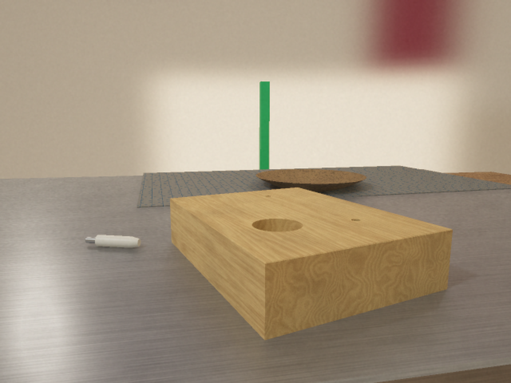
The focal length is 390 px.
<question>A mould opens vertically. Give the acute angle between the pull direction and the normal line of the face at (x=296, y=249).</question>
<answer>About 0°</answer>
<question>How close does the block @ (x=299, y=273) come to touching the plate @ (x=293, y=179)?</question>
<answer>About 6.2 in</answer>
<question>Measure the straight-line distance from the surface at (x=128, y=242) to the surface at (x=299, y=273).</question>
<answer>About 7.2 in</answer>
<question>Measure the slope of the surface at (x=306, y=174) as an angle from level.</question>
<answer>About 25°</answer>
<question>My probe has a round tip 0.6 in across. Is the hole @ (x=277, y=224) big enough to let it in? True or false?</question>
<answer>True</answer>
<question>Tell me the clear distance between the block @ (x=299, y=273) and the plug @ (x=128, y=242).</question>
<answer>About 1.1 in</answer>
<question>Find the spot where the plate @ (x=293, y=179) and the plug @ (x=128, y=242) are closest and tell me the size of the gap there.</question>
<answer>About 11.0 in</answer>
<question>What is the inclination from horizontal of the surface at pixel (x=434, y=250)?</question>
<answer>About 90°</answer>
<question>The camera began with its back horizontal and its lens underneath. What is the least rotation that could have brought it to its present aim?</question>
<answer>About 80°</answer>
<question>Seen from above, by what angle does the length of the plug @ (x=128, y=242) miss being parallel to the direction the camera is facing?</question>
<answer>About 81°</answer>
